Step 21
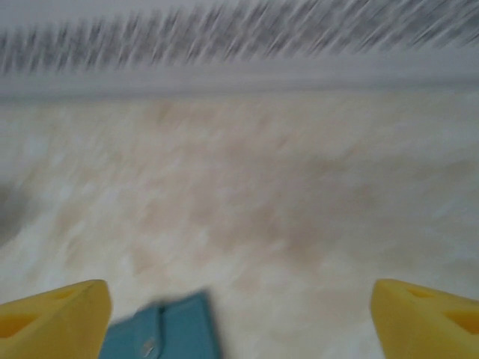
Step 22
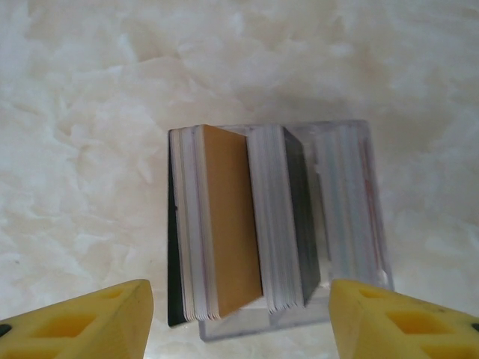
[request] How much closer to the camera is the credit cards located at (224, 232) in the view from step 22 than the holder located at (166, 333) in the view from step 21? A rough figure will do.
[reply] 119 mm
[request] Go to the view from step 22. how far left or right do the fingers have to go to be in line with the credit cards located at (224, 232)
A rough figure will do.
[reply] left by 7 mm
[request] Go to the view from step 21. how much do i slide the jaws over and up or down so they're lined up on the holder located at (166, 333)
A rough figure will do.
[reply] left by 63 mm; down by 155 mm
